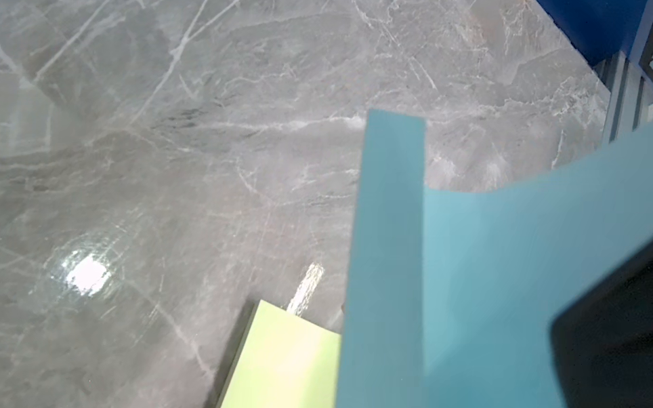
Input: How far does the camera sit from point <120, 3>?
Output: 0.238 metres.
Input: By what amount is point <490, 158> deeper than point <177, 36>?
Output: 0.088 metres.
Input: How far from point <177, 36> is point <490, 158>?
Output: 0.224 metres.
